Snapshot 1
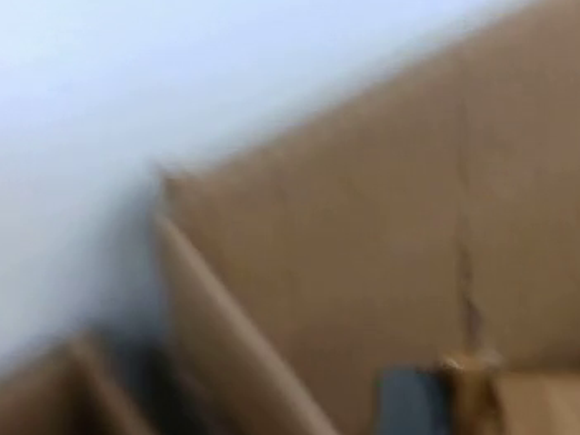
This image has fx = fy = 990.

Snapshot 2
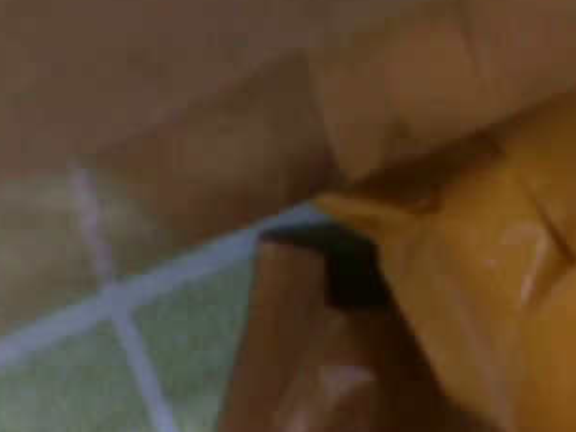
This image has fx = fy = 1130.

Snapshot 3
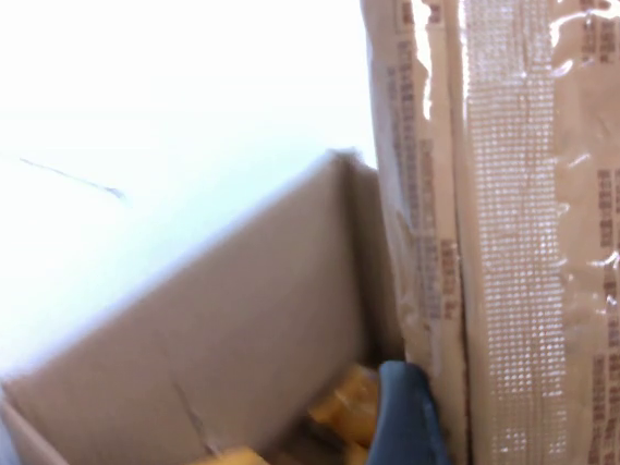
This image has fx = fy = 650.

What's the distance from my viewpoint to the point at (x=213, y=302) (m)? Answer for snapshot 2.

~0.149 m.

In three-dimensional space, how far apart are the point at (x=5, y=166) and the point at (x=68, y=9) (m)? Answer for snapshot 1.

~0.041 m.

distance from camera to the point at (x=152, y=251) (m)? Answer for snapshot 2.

~0.145 m.

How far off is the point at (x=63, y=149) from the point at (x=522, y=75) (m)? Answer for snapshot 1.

~0.125 m.

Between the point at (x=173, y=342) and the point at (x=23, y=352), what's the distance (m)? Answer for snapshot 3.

~0.079 m.

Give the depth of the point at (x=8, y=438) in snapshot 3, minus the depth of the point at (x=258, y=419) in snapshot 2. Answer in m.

0.205 m.

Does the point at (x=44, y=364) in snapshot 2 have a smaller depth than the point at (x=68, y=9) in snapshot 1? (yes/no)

Yes.

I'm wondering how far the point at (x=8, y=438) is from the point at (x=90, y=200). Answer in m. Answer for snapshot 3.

~0.129 m.

